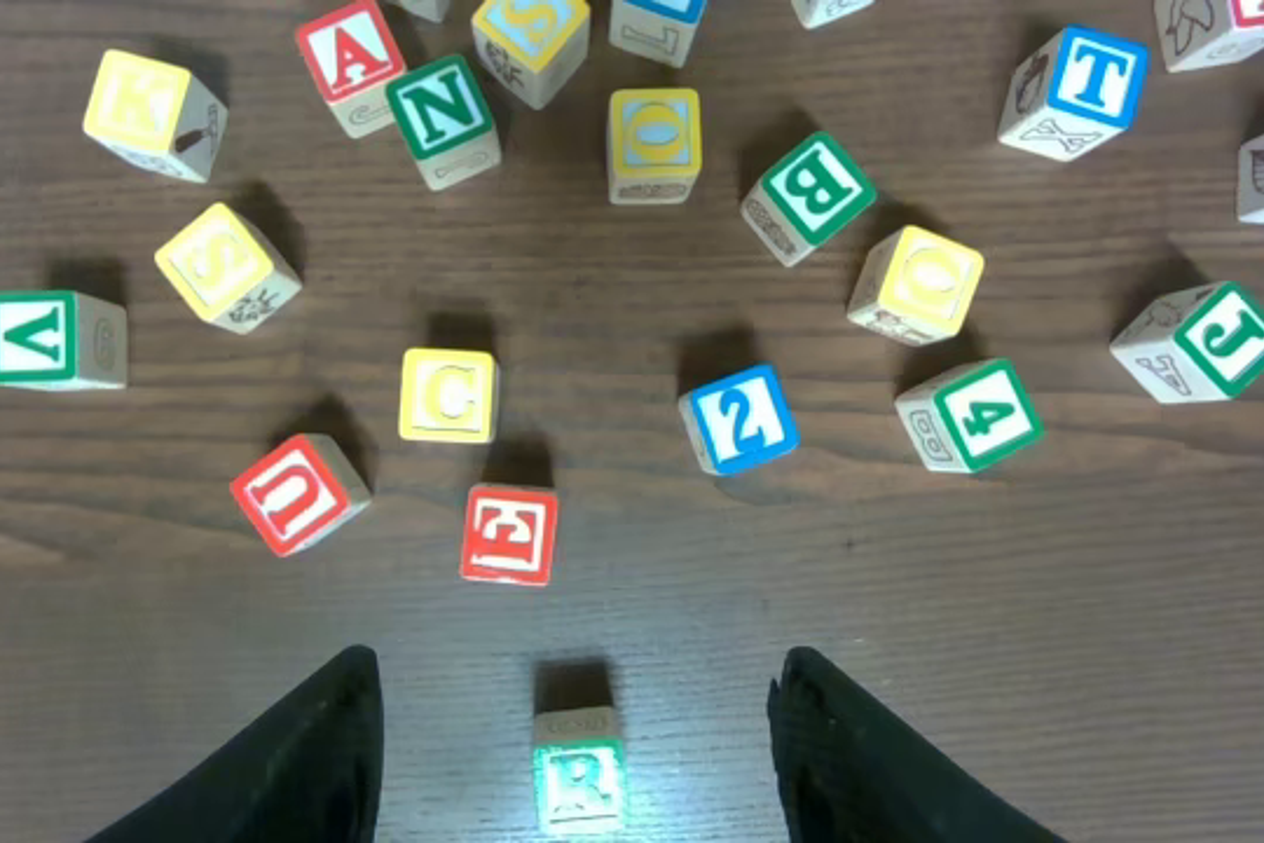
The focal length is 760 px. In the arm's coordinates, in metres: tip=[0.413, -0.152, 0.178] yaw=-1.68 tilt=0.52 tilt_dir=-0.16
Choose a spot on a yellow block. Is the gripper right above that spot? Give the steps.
Yellow block: at (450, 378)
Where the gripper would land: (552, 556)
Error right in the picture ≈ -0.034 m
Error up in the picture ≈ 0.058 m
Picture right, in the arm's axes = (cos(yaw), sin(yaw)) = (cos(-1.68), sin(-1.68)) = (-0.109, -0.994)
Picture up, in the arm's axes = (-sin(yaw), cos(yaw)) = (0.994, -0.109)
Move = error right · picture right + error up · picture up = -0.034 · (-0.109, -0.994) + 0.058 · (0.994, -0.109) = (0.061, 0.027) m
Target = tip + move = (0.413, -0.152) + (0.061, 0.027) = (0.474, -0.125) m
Distance to move = √(0.061² + 0.027²) = 0.067 m
Lined up (within 0.02 m)? 0.067 ≥ 0.02, so no
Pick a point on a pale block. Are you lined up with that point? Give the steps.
Pale block: at (158, 118)
Where the gripper would land: (552, 556)
Error right in the picture ≈ -0.134 m
Error up in the picture ≈ 0.143 m
Picture right, in the arm's axes = (cos(yaw), sin(yaw)) = (cos(-1.68), sin(-1.68)) = (-0.109, -0.994)
Picture up, in the arm's axes = (-sin(yaw), cos(yaw)) = (0.994, -0.109)
Move = error right · picture right + error up · picture up = -0.134 · (-0.109, -0.994) + 0.143 · (0.994, -0.109) = (0.157, 0.118) m
Target = tip + move = (0.413, -0.152) + (0.157, 0.118) = (0.570, -0.034) m
Distance to move = √(0.157² + 0.118²) = 0.196 m
Lined up (within 0.02 m)? 0.196 ≥ 0.02, so no
